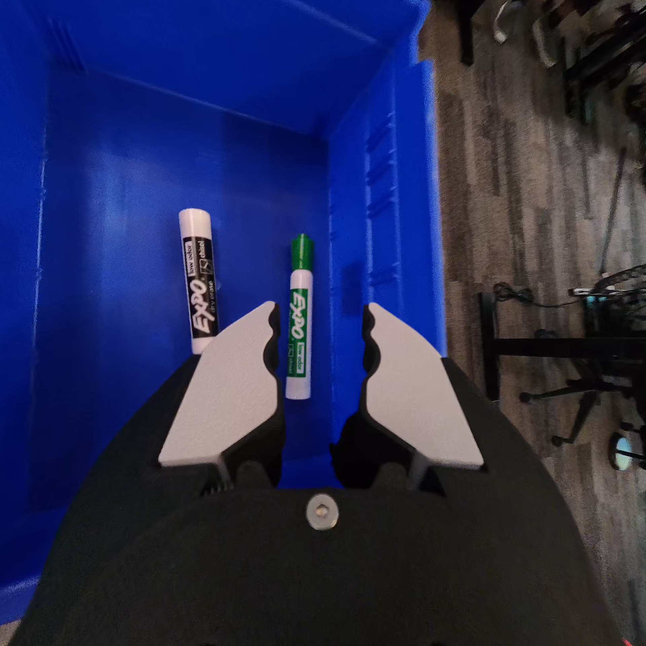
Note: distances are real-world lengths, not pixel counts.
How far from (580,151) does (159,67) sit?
2.81 m

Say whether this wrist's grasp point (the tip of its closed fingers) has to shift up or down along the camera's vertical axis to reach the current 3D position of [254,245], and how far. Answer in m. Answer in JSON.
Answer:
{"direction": "up", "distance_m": 0.050}

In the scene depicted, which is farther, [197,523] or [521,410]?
[521,410]

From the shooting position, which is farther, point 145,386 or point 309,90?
point 309,90

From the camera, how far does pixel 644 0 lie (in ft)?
6.60

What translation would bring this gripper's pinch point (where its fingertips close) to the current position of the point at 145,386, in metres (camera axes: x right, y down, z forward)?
(-0.110, 0.048, 0.025)

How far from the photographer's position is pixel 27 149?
0.14m

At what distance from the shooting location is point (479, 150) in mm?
1486

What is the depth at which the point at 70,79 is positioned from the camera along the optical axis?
165 mm

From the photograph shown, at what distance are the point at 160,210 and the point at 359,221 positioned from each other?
13.4 cm

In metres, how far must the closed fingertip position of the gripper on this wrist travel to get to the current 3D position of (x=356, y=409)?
0.09

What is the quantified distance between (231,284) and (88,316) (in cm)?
8.4

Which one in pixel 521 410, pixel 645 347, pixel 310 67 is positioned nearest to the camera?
pixel 310 67

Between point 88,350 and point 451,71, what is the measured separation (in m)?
2.02

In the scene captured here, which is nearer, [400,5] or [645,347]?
[400,5]

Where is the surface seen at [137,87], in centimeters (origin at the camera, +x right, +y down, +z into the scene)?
(-12.3, -15.5, 17.9)

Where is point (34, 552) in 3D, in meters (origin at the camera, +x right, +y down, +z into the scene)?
(-0.131, 0.104, 0.123)

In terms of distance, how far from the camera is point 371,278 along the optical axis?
7.17 inches

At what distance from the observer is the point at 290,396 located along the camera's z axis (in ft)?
0.63

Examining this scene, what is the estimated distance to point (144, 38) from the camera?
15.5 cm

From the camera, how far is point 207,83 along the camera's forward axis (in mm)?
183

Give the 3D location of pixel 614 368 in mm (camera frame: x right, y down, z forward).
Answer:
(1460, 230, 1356)

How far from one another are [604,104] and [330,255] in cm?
332.7

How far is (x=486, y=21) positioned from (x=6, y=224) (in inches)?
97.80

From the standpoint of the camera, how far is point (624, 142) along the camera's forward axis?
2.21m

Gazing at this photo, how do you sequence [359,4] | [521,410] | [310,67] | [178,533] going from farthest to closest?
[521,410]
[310,67]
[359,4]
[178,533]

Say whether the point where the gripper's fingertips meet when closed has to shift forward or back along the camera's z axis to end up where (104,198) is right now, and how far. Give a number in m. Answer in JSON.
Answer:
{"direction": "forward", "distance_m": 0.023}
